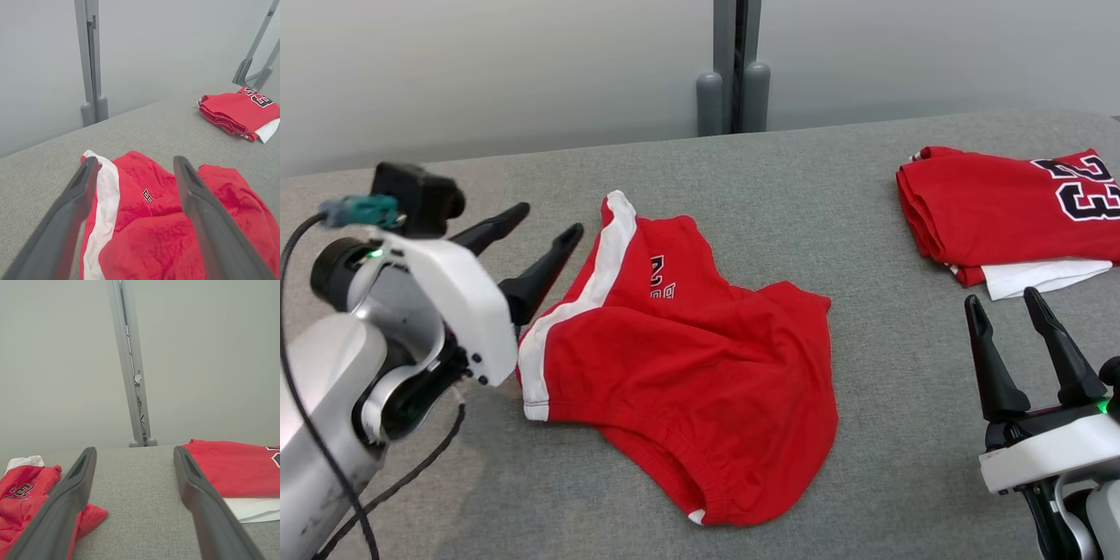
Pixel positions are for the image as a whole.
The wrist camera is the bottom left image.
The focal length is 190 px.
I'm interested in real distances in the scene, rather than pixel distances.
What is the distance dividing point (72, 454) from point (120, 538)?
29.0cm

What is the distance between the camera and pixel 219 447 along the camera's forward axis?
1.077 ft

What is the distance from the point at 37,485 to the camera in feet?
0.98

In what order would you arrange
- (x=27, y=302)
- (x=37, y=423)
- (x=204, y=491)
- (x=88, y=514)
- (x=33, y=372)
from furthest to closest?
(x=37, y=423) → (x=33, y=372) → (x=27, y=302) → (x=88, y=514) → (x=204, y=491)

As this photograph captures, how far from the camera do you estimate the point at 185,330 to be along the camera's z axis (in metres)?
0.61

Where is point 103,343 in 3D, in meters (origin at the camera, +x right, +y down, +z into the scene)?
(-0.119, -0.249, 0.638)

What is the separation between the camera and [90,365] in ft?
2.18

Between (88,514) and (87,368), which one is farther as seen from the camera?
(87,368)

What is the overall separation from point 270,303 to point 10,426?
3.268ft

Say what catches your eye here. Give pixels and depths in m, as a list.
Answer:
- jersey (253,471): 0.270 m

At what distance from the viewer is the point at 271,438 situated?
71.3 cm

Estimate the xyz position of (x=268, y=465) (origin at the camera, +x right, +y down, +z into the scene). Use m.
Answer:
(0.186, 0.066, 0.277)

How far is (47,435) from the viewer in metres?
0.78

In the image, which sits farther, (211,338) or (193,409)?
(193,409)

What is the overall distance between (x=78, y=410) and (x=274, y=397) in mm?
692

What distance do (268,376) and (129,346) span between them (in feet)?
1.52

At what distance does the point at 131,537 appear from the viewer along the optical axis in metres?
0.21

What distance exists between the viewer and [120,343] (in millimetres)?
638
